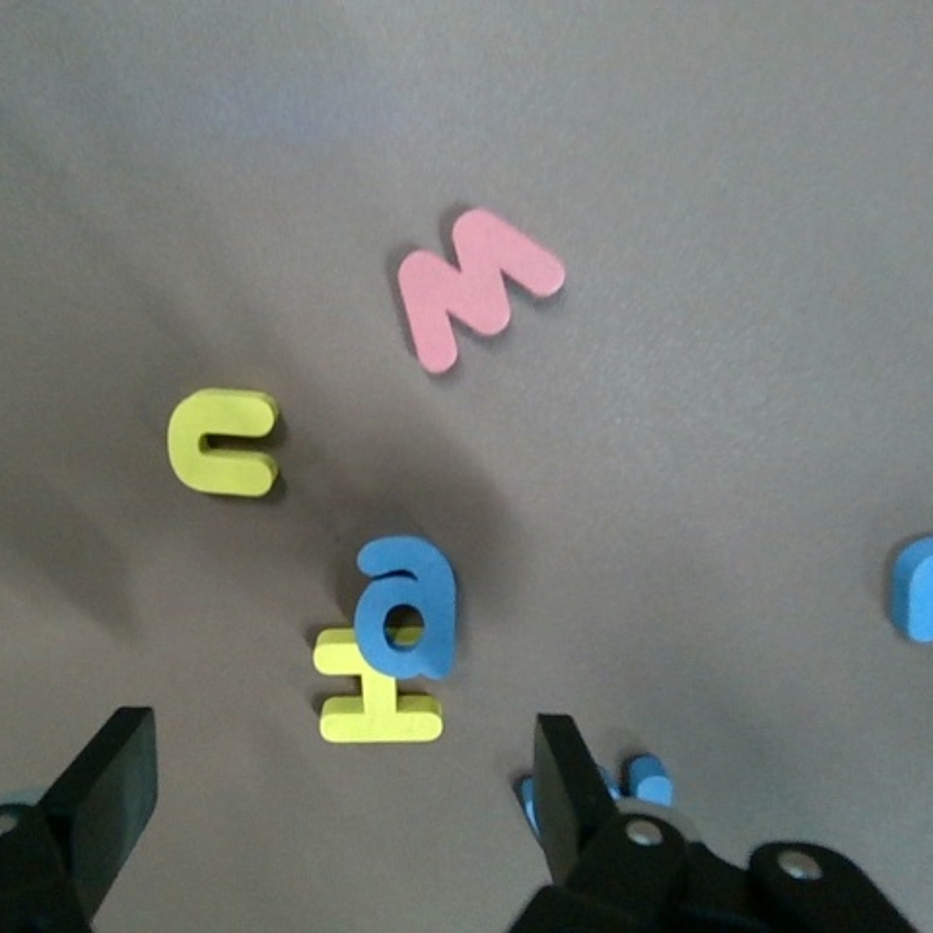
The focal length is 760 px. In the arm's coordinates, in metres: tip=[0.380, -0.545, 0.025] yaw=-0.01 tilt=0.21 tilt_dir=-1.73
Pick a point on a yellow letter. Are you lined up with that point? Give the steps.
Yellow letter: pixel (376, 692)
Where the gripper would land: (354, 691)
Gap right in the image ~ 0.006 m
Gap up in the image ~ 0.000 m
Image right, in the arm's axes = (cos(yaw), sin(yaw)) = (cos(-0.01), sin(-0.01)) = (1.000, -0.010)
Image up, in the arm's axes = (-sin(yaw), cos(yaw)) = (0.010, 1.000)
Move = gap right * image right + gap up * image up = 0.006 * (1.000, -0.010) + 0.000 * (0.010, 1.000) = (0.006, 0.000) m
Goal = tip + move = (0.380, -0.545) + (0.006, 0.000) = (0.386, -0.545) m
Distance to move = sqrt(0.006**2 + 0.000**2) = 0.006 m
Lined up (within 0.02 m)? 0.006 < 0.02, so yes
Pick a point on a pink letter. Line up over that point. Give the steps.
Pink letter: pixel (473, 284)
Where the gripper would land: (354, 691)
Gap right in the image ~ 0.029 m
Gap up in the image ~ 0.099 m
Image right, in the arm's axes = (cos(yaw), sin(yaw)) = (cos(-0.01), sin(-0.01)) = (1.000, -0.010)
Image up, in the arm's axes = (-sin(yaw), cos(yaw)) = (0.010, 1.000)
Move = gap right * image right + gap up * image up = 0.029 * (1.000, -0.010) + 0.099 * (0.010, 1.000) = (0.030, 0.099) m
Goal = tip + move = (0.380, -0.545) + (0.030, 0.099) = (0.410, -0.446) m
Distance to move = sqrt(0.030**2 + 0.099**2) = 0.103 m
Lined up already (within 0.02 m)? 0.103 >= 0.02, so no
